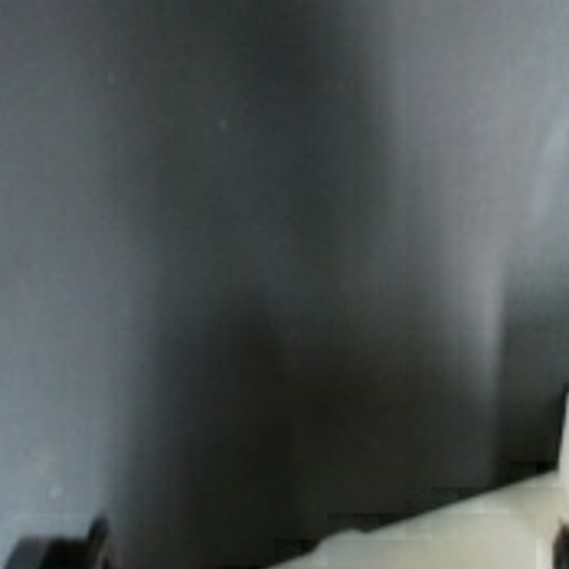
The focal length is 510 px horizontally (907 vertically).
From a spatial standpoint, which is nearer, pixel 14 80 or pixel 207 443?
pixel 14 80

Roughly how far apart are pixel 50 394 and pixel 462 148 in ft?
0.280

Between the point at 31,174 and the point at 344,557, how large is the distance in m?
0.067

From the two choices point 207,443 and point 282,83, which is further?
point 207,443

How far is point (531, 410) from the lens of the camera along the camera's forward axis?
124 millimetres

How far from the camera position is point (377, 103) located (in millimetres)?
94

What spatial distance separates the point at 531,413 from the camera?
125 mm

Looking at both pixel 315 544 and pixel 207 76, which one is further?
pixel 315 544

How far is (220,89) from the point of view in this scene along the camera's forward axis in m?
0.090

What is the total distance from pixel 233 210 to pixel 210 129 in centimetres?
1.0

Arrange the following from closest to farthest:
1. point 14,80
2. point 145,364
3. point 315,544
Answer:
point 14,80, point 145,364, point 315,544

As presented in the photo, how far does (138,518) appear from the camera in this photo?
117 mm

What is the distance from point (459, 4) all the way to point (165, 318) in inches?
2.51

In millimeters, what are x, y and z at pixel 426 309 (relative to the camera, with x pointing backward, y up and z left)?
(-110, -3, -31)

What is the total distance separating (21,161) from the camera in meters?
0.089

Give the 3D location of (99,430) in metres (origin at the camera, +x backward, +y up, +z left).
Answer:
(-0.108, -0.017, 0.038)

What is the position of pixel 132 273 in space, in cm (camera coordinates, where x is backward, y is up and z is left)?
(-9.8, 0.1, 2.8)

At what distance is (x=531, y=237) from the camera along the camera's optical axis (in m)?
0.108

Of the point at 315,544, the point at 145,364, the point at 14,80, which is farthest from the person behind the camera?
the point at 315,544

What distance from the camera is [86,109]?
8.8 cm

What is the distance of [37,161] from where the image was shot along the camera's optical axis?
0.089m

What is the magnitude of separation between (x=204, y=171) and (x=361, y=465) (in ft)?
0.184

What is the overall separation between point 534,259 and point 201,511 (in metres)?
0.081
